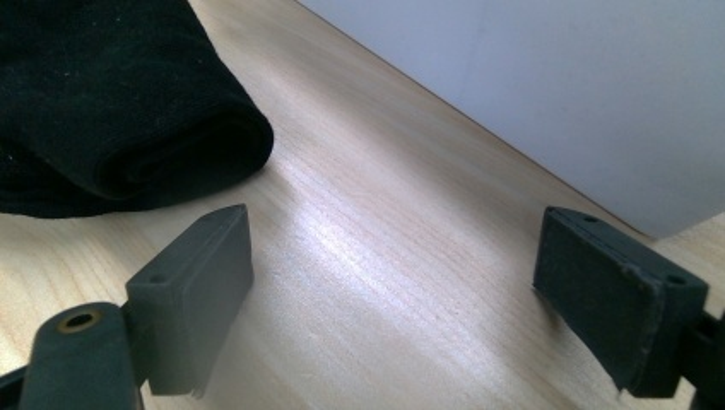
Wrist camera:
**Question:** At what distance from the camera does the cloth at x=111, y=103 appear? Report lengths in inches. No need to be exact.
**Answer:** 3 inches.

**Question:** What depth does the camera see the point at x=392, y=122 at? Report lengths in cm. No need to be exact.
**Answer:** 13 centimetres.

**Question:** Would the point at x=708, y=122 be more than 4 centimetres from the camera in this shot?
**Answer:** Yes.

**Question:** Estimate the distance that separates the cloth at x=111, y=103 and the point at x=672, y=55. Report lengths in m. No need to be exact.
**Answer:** 0.12 metres.

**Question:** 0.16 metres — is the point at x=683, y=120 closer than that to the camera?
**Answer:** Yes.

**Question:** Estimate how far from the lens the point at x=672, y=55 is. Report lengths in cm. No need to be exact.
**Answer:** 7 centimetres.

